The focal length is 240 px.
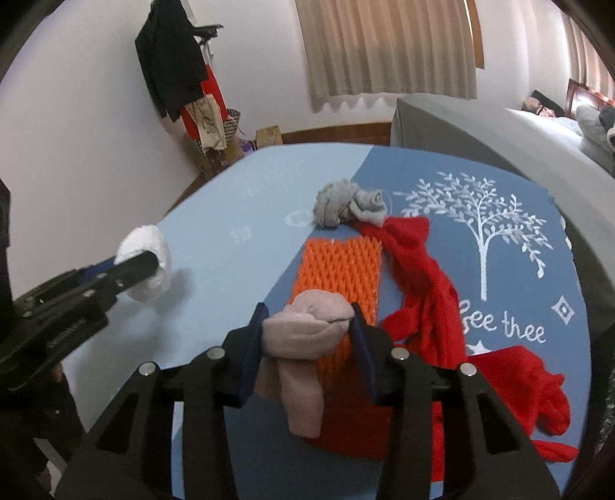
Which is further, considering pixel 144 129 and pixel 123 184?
pixel 144 129

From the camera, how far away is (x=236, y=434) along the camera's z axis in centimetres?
11.0

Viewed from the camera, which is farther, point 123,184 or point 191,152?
point 191,152

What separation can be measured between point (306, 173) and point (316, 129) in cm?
178.5

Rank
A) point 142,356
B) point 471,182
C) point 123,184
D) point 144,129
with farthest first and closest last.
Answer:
point 144,129 > point 123,184 > point 471,182 > point 142,356

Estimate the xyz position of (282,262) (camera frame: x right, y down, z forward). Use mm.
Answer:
(-24, 9, 216)

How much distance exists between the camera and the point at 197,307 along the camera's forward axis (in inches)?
7.61

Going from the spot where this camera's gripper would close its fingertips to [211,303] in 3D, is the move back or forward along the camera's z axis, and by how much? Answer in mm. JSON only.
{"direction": "forward", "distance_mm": 65}

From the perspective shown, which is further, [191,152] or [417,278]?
[191,152]

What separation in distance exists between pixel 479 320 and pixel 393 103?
6.874 ft

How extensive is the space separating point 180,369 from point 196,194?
374 millimetres

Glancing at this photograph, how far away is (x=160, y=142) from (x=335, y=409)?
1.538 meters

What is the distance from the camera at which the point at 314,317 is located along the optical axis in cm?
10.5

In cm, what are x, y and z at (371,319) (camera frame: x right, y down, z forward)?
(4.2, 4.4, 14.8)

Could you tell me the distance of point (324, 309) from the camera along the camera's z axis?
0.351ft

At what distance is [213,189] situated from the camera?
14.77 inches

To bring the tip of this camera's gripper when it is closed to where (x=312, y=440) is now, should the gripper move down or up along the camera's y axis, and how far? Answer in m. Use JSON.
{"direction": "down", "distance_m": 0.066}

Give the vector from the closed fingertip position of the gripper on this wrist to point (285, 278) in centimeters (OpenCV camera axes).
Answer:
(-2.2, -1.4, 7.2)

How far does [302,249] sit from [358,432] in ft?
0.543

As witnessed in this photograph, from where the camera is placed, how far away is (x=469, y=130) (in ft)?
2.108

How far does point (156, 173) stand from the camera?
1092 mm

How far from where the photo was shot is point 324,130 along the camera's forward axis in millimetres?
1864

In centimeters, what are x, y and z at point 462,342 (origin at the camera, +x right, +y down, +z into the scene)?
(8.6, 5.0, 10.4)

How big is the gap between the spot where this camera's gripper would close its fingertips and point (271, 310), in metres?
0.061

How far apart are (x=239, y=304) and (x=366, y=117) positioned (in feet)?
6.808

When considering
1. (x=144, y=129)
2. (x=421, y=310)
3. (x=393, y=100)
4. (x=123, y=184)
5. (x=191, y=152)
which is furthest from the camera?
(x=393, y=100)

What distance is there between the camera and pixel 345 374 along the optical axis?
0.122 m
